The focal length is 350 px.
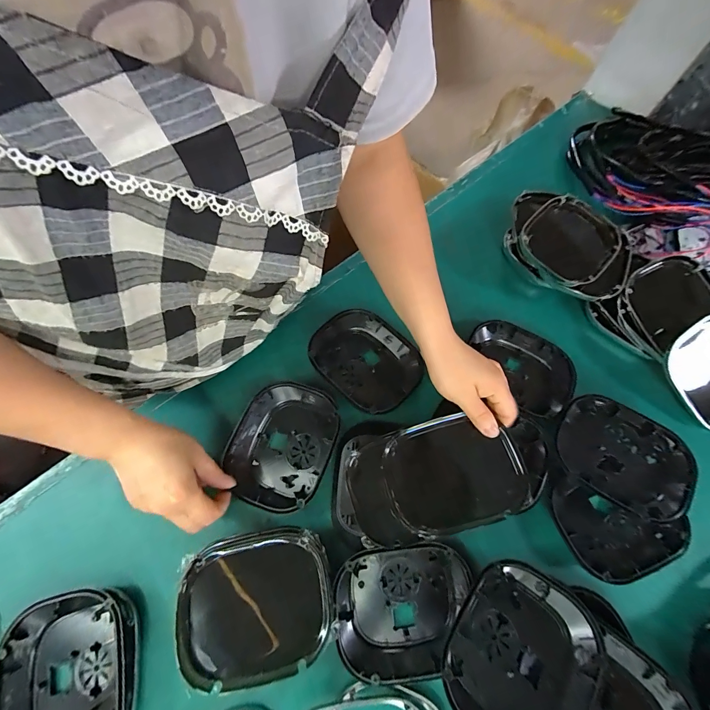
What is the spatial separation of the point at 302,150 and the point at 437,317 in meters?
0.212

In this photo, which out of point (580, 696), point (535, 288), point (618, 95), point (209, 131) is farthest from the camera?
point (618, 95)

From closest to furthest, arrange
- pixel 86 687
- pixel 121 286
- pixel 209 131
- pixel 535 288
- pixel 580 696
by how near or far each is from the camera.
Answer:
pixel 209 131, pixel 121 286, pixel 580 696, pixel 86 687, pixel 535 288

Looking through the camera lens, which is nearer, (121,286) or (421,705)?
(121,286)

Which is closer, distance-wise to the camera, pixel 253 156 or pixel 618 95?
pixel 253 156

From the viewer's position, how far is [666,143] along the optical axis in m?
0.601

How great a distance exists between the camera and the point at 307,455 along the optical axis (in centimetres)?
41.6

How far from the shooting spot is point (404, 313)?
379 mm

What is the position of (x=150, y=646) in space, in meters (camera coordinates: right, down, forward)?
(-0.205, 0.291, 0.353)

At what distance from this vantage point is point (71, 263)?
199 mm

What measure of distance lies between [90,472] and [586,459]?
0.577 m

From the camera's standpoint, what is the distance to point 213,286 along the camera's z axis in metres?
0.263

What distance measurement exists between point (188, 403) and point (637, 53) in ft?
3.078

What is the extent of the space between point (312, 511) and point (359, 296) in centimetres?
27.9

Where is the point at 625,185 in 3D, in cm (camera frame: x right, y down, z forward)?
(42.8, -26.8, 55.9)

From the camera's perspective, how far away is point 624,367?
19.17 inches

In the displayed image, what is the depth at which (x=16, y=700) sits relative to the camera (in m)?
0.324

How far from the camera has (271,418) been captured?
0.434 m

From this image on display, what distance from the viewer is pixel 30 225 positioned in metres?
0.173

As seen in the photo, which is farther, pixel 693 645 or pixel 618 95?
pixel 618 95

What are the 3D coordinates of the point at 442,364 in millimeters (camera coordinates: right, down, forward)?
(90, 9, 364)

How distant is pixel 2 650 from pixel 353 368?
43.6 centimetres

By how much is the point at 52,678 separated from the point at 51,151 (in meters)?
0.465
